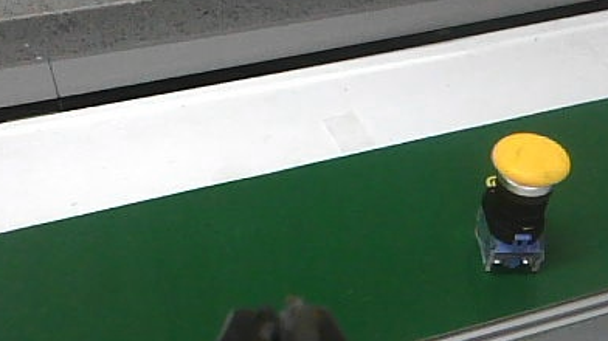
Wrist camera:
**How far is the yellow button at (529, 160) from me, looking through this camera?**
394 mm

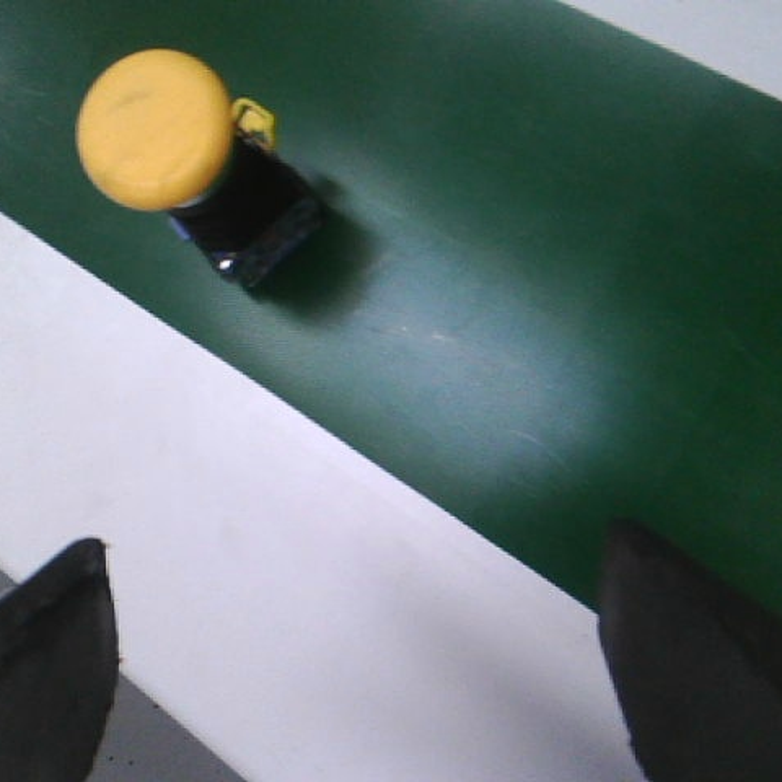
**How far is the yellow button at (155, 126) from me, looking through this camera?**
187 mm

